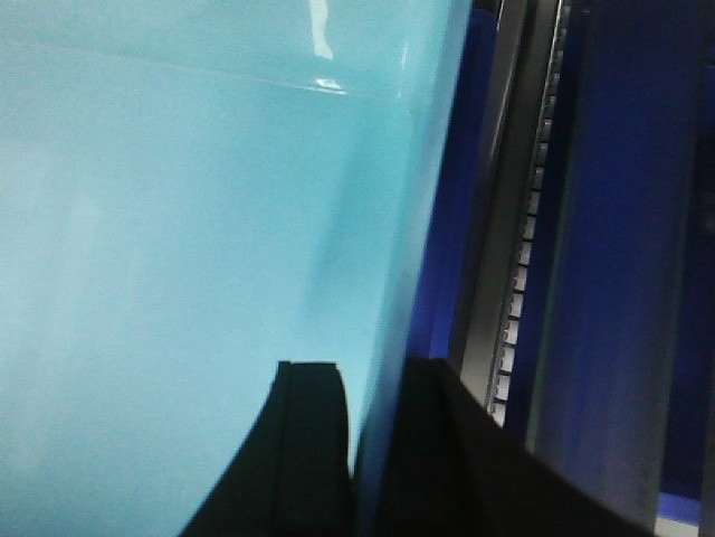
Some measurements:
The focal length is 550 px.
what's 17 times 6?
102
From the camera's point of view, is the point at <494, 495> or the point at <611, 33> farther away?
the point at <611, 33>
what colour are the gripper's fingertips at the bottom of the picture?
black
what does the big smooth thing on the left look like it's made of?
it looks like smooth, slightly shiny plastic.
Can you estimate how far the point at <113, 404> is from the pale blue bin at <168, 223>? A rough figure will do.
approximately 3 inches
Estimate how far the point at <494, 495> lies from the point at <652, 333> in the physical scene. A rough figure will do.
approximately 6 inches
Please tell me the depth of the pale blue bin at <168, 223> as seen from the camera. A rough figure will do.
approximately 8 inches
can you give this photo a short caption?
gripper close-up in a workspace
